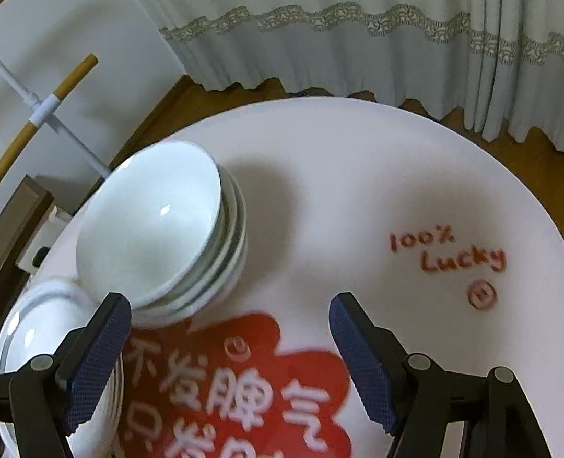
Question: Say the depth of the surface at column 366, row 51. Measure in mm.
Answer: Relative to the camera, the surface at column 366, row 51 sits at a depth of 924 mm.

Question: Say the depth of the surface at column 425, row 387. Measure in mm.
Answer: Relative to the camera, the surface at column 425, row 387 sits at a depth of 70 mm.

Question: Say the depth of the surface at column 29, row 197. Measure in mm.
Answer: Relative to the camera, the surface at column 29, row 197 sits at a depth of 897 mm.

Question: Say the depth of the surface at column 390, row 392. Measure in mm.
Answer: Relative to the camera, the surface at column 390, row 392 sits at a depth of 72 mm.

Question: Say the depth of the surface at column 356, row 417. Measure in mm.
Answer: Relative to the camera, the surface at column 356, row 417 sits at a depth of 164 mm.

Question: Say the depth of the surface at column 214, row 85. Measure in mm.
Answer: Relative to the camera, the surface at column 214, row 85 sits at a depth of 1412 mm.

